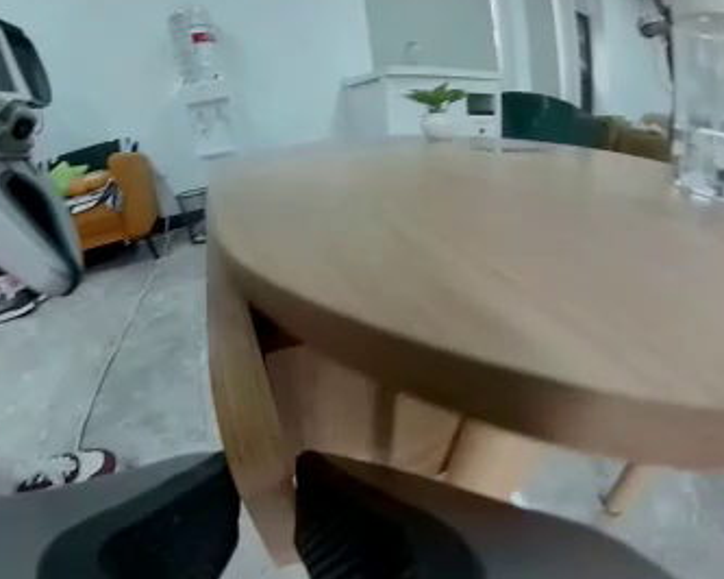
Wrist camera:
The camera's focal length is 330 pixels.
- camera-to-spot at (68, 410) distance: 54.8 cm.
- measured depth of the spot at (5, 329): 83.0 cm.
- sensor-to-spot at (168, 103) distance: 163.4 cm.
- the spot at (129, 112) depth estimate: 154.0 cm.
- spatial distance the spot at (129, 112) to the spot at (5, 329): 148.0 cm.
